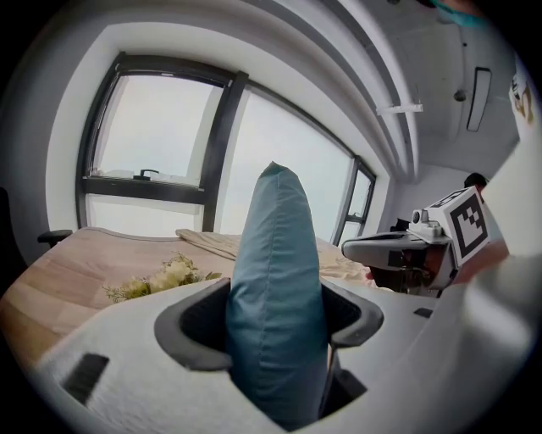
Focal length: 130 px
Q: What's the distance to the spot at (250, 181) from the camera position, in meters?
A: 0.95 meters
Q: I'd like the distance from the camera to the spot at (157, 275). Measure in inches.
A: 8 inches
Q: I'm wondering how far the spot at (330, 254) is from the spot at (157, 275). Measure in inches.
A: 28 inches
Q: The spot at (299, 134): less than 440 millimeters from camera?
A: no
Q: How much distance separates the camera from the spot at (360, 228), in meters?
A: 2.21 meters
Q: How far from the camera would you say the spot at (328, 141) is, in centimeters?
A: 125 centimeters
